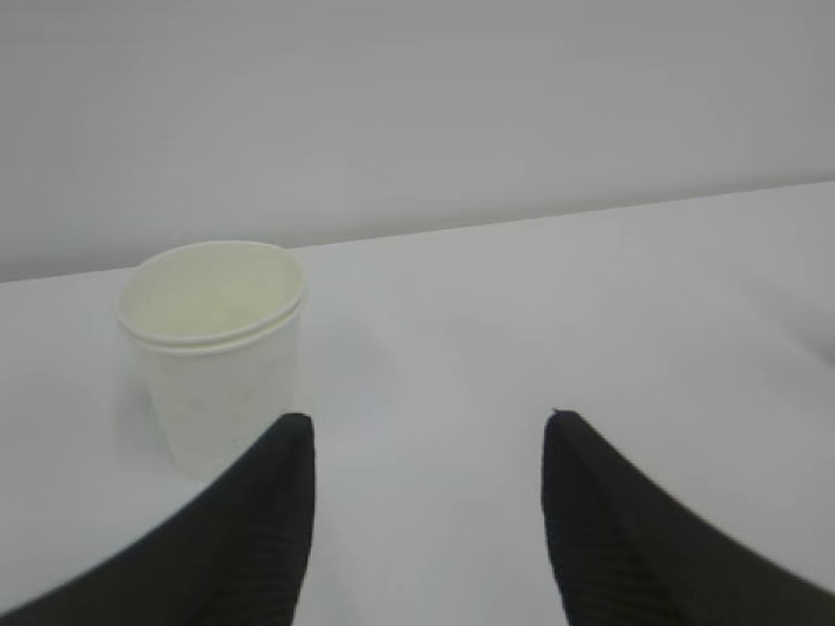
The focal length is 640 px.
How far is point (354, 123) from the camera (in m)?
0.457
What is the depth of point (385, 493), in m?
0.286
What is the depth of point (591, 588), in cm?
9.2
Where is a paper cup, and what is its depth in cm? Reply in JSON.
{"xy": [212, 356], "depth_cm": 23.4}
